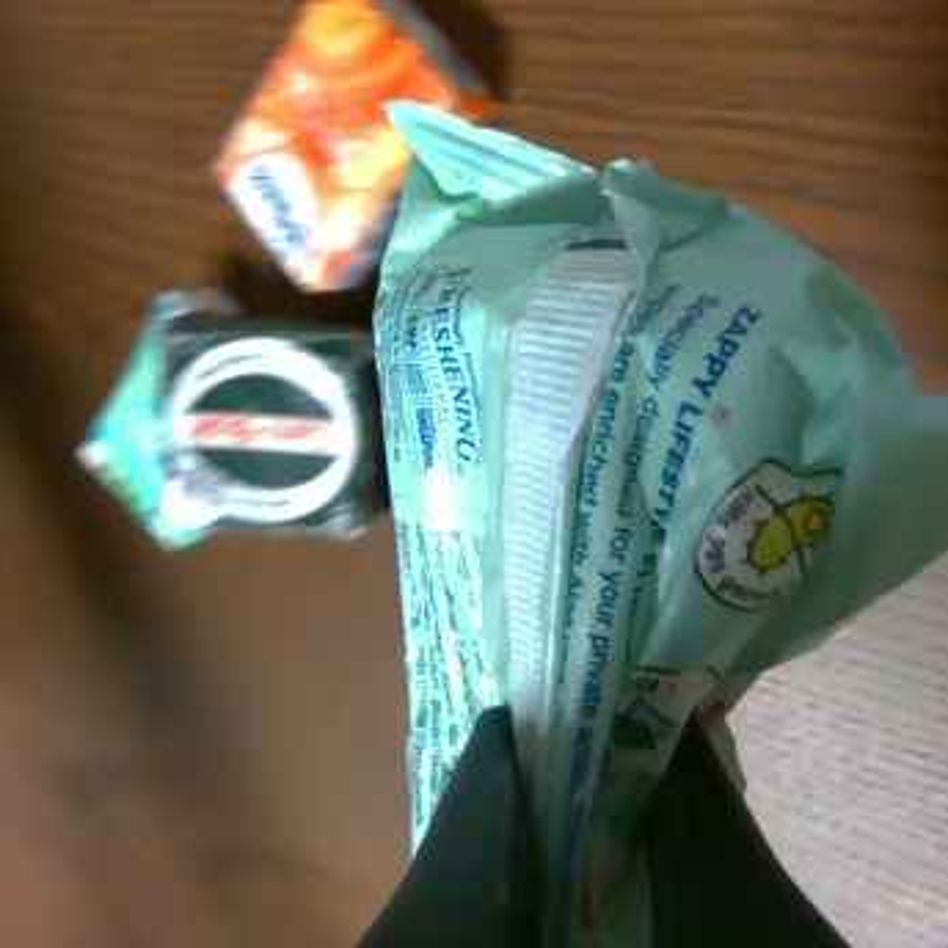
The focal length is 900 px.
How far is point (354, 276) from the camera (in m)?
0.255
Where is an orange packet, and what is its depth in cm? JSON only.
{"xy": [315, 158], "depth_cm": 24.1}
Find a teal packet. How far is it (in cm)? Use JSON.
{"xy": [684, 469], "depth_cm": 7.7}
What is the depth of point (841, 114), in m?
0.202
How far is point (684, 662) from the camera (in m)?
0.079
